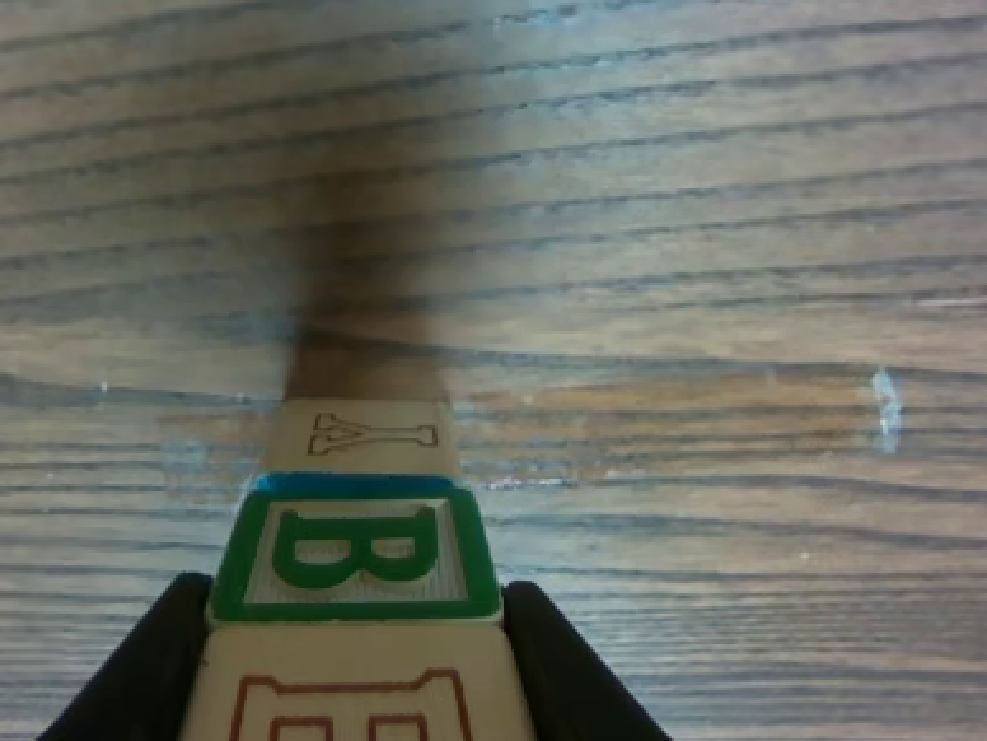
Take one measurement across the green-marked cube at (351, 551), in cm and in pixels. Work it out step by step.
Real size ≈ 2.9 cm
Endpoints: (227, 551), (487, 551)
Apparent size = 487 − 227 = 260 px
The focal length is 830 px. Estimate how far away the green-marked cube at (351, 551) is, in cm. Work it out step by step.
Distance from the camera = focal length × real size / apparent size = 830 × 2.9 / 260 = 9.3 cm
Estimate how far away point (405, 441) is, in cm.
12.7
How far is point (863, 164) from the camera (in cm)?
13.5
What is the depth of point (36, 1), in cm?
13.0
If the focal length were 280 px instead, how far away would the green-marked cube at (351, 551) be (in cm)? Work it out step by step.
Distance from the camera = focal length × real size / apparent size = 280 × 2.9 / 260 = 3.1 cm
